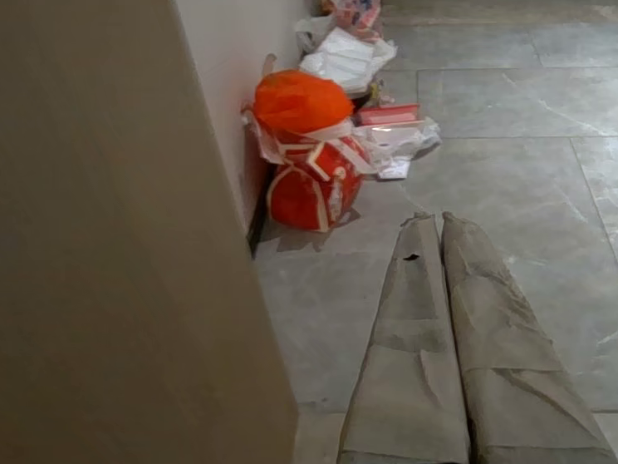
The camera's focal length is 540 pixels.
Tell me the distance from the camera to the spot at pixel (343,134). In inches, please. Leave out the unit. 42.9
how far away is the spot at pixel (249,106) from the camera in this shot
In inches, please. Leave out the unit. 46.5
Need depth of the spot at pixel (361,86) from the camera. In inches, please. Leave out the unit. 57.8
What margin of depth does the spot at pixel (594,2) have over the spot at pixel (516,202)? In inches, please. Leave out the unit. 33.3
I'm wondering how far the spot at pixel (560,262) is from the spot at pixel (361,86). In inches, please. Leave out the unit. 28.3
Could you estimate how far the spot at pixel (560,262) is from the camera? In inches, please. Leave out the unit. 41.5
I'd like the distance from the camera to the spot at pixel (304,165). In inches, please. Leave out the unit. 44.9
